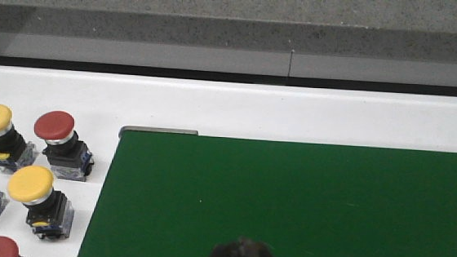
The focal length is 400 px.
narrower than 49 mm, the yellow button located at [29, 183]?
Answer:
Yep
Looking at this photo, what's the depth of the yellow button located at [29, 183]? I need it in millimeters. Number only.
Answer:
351
